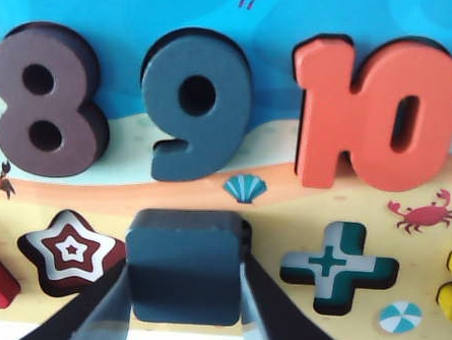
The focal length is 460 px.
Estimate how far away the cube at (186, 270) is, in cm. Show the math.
Actual span: about 3.3 cm
Opposite edges: (185, 324), (189, 210)
Span in pixels = sqrt((189 - 185)^2 + (324 - 210)^2) = 114 px
Distance from the camera = focal length * actual span / span in pixels = 460 * 3.3 / 114 = 13.3 cm
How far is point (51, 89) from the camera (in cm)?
11.5
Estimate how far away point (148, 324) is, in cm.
15.5
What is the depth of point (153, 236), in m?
0.123
